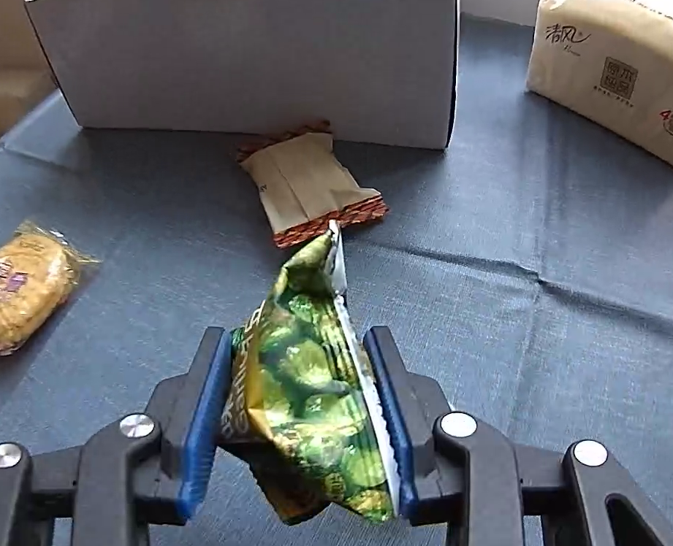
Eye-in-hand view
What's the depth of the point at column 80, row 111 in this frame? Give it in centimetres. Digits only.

29.3

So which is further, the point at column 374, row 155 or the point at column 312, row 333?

point at column 374, row 155

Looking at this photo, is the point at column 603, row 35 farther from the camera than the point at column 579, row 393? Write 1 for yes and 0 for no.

1

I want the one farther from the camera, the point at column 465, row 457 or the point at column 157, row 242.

point at column 157, row 242

